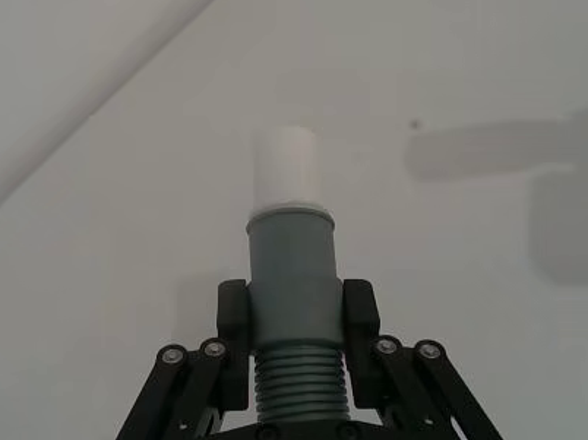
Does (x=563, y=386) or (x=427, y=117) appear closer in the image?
(x=563, y=386)

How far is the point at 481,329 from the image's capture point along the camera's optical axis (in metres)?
0.23

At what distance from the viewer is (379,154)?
0.28m

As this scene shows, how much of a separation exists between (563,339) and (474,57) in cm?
15.5

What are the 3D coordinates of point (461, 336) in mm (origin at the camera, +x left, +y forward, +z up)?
(-66, 227, -46)

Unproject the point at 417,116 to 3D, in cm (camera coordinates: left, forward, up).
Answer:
(-6.2, 29.2, 5.2)

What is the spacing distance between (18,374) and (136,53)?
0.681ft

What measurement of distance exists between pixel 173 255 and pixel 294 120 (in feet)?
0.32

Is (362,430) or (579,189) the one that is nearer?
(362,430)

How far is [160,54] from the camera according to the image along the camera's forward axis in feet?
1.17

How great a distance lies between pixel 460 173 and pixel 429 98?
0.162 feet

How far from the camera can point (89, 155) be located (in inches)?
13.09

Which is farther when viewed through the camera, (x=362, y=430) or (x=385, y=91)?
(x=385, y=91)

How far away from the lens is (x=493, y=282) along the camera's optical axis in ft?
0.77

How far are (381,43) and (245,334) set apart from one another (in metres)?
0.23

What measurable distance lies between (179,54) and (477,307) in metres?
0.23

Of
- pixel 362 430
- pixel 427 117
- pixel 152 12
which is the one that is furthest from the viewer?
pixel 152 12

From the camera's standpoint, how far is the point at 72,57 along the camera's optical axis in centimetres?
33.5

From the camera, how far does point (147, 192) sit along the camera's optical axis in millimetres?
310

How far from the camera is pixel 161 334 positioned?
0.862 ft

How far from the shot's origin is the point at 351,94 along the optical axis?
309 mm

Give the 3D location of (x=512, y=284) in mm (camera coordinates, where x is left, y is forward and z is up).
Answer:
(-88, 234, -26)

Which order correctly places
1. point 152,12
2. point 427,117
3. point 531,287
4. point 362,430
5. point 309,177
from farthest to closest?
1. point 152,12
2. point 427,117
3. point 531,287
4. point 309,177
5. point 362,430
